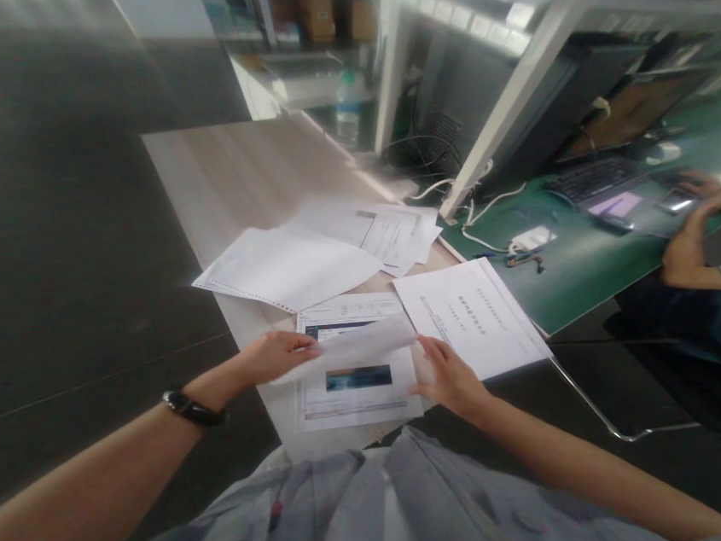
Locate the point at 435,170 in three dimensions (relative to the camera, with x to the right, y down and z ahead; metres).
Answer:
(0.206, -0.361, 0.710)

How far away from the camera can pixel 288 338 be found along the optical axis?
0.350 m

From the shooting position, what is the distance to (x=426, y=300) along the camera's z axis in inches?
22.61

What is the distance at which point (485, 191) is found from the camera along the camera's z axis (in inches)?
25.67

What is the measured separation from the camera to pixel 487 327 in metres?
0.544

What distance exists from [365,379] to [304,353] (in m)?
0.201

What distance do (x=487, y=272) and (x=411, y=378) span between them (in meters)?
0.338

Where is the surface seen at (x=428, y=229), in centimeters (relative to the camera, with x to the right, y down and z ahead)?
(17.5, -14.0, 66.5)

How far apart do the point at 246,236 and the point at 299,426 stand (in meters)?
0.511

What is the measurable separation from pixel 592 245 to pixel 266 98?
1.312m

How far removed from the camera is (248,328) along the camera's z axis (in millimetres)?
536

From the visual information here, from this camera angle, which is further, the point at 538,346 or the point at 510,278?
the point at 510,278

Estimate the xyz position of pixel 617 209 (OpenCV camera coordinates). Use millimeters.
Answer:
(785, -246, 744)

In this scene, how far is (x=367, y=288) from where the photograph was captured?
22.88 inches

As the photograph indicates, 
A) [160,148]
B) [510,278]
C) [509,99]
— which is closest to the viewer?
[509,99]

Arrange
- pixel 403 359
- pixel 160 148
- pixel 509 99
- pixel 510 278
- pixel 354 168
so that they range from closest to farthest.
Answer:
pixel 509 99 → pixel 403 359 → pixel 510 278 → pixel 354 168 → pixel 160 148

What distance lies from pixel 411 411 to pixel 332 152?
0.874 m

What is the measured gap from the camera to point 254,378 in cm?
30.6

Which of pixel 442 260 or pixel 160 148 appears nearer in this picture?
pixel 442 260

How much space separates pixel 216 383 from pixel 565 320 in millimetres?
645

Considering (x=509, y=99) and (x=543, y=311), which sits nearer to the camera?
(x=509, y=99)

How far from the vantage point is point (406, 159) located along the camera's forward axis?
0.766 metres

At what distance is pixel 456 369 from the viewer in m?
0.375
